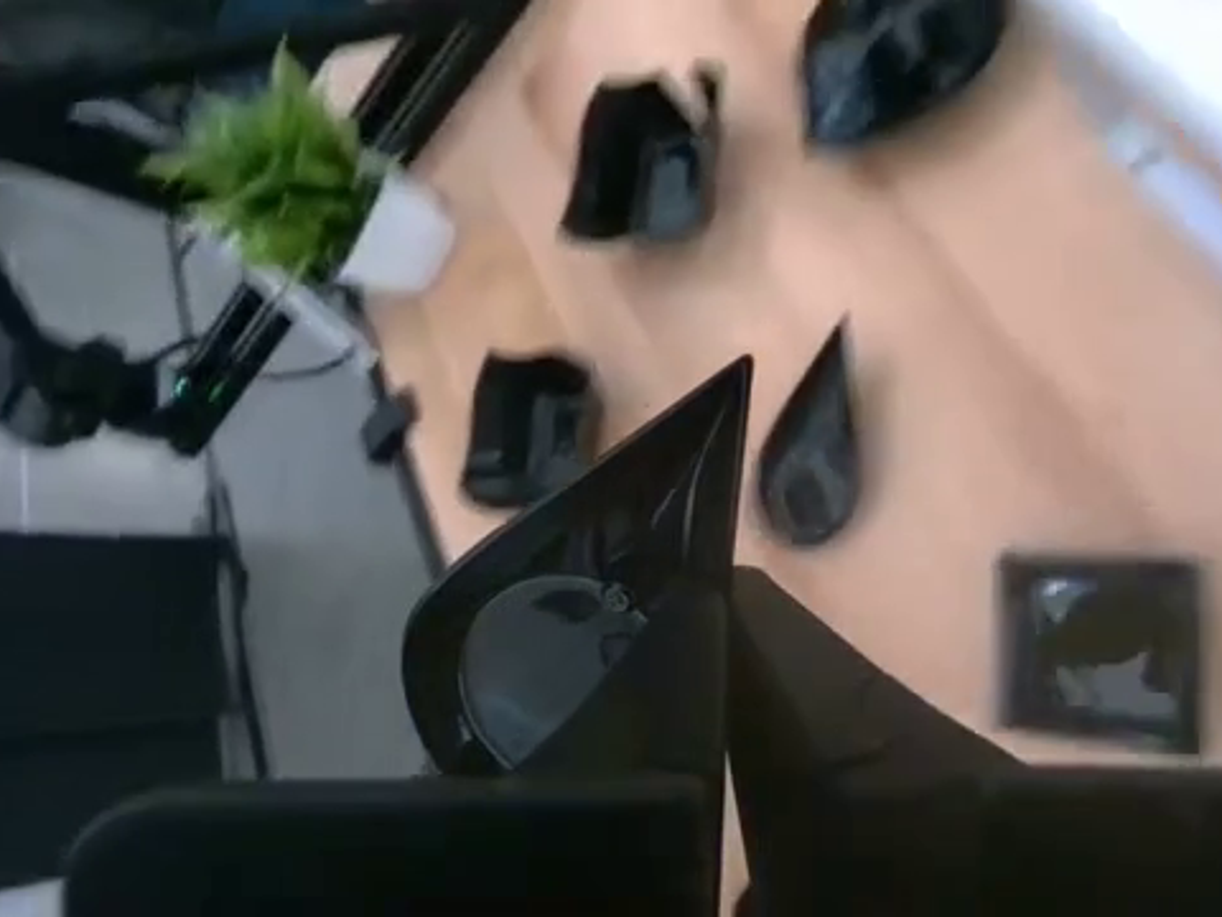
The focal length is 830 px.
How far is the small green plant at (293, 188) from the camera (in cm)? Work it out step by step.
True size ≈ 11.1 cm
Edges: (206, 101), (350, 245)
Apparent size = √((350 - 206)² + (245 - 101)²) = 204 px
Distance = focal length · true size / apparent size = 830 · 11.1 / 204 = 45.2 cm
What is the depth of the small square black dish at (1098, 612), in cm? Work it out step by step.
True size ≈ 5.8 cm
Edges: (1099, 559), (1099, 737)
Apparent size = 737 - 559 = 178 px
Distance = focal length · true size / apparent size = 830 · 5.8 / 178 = 27.0 cm
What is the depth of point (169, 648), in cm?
208.3
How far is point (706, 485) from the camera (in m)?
0.115
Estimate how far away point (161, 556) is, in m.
2.192
